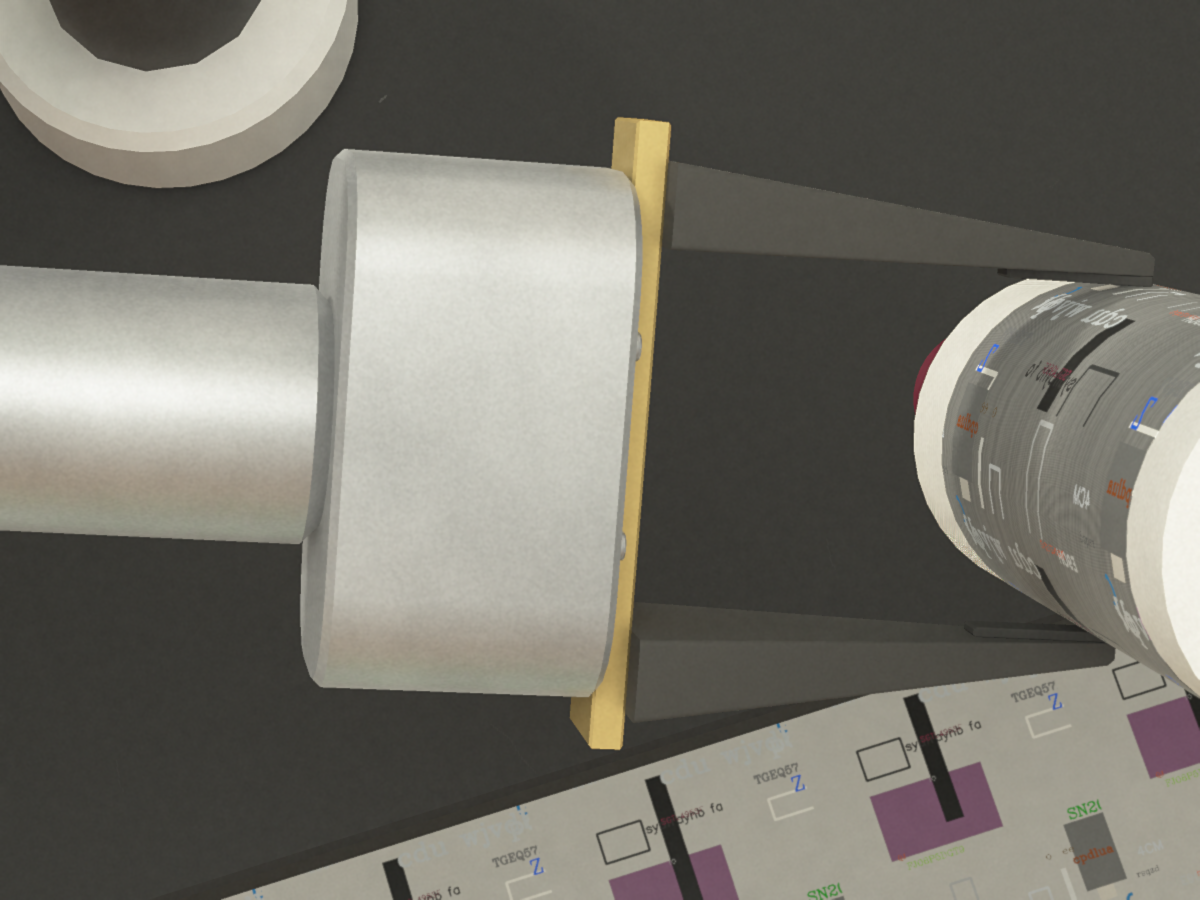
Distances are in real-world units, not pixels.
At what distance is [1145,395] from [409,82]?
1.301ft

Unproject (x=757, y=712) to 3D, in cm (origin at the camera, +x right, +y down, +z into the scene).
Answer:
(4.2, 7.0, 76.4)

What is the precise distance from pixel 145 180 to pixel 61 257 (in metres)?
0.03

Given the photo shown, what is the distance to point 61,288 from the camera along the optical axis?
1.563 ft

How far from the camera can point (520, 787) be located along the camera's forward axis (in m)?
0.76

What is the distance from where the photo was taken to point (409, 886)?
161.8 cm

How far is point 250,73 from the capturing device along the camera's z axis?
2.536ft

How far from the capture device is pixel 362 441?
1.545ft

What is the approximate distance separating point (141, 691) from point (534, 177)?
0.32 metres

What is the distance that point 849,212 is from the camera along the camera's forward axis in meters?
0.49

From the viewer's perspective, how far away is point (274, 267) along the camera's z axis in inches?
31.31

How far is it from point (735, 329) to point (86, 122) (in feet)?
0.60

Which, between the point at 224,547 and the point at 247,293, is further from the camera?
the point at 224,547

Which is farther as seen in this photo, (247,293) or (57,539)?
(57,539)

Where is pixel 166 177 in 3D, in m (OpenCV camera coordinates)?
(-0.119, -0.075, 0.790)

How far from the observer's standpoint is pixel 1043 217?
2.625 ft

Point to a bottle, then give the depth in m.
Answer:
(1076, 457), 0.465 m
